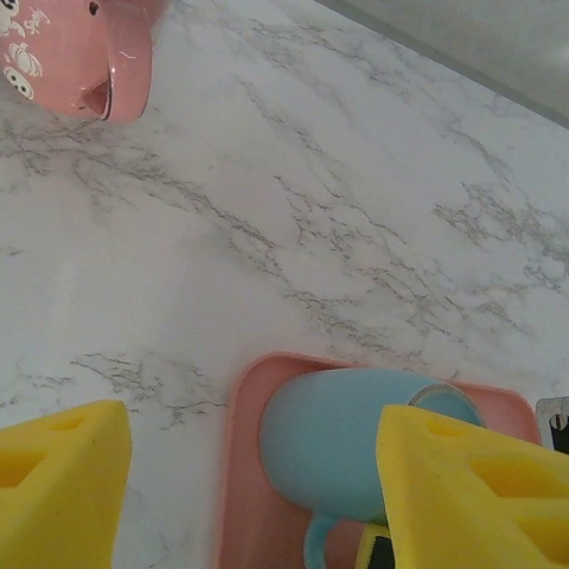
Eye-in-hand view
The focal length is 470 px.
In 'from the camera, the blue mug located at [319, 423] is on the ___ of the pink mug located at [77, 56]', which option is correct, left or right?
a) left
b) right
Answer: b)
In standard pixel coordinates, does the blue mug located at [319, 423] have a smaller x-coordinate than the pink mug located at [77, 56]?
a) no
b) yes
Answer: a)
